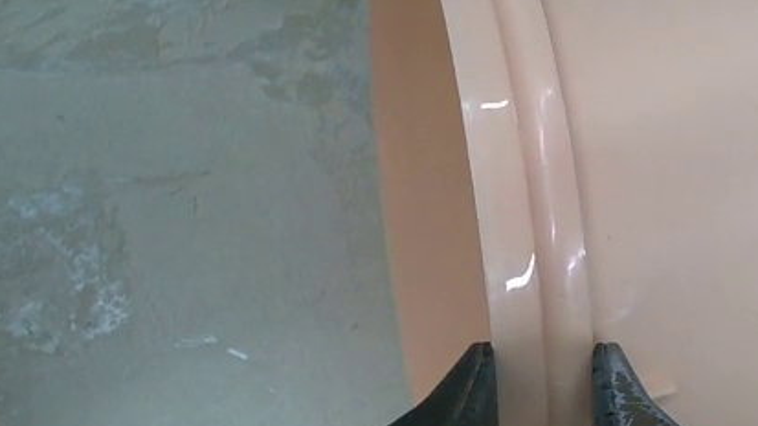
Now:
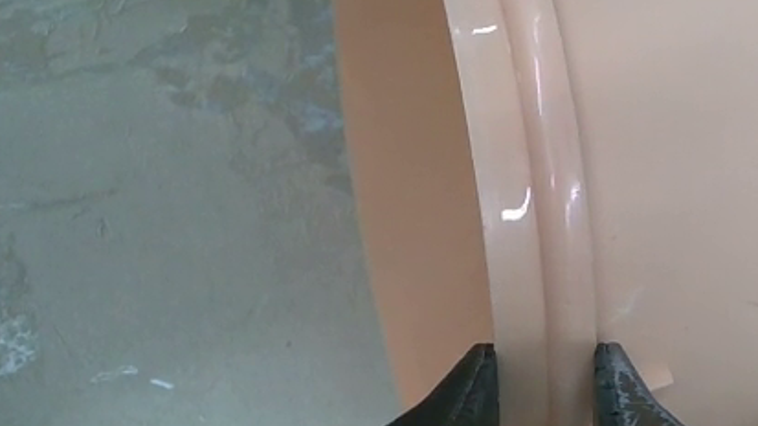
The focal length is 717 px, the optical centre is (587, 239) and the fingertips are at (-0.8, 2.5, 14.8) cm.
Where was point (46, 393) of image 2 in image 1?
[135, 354]
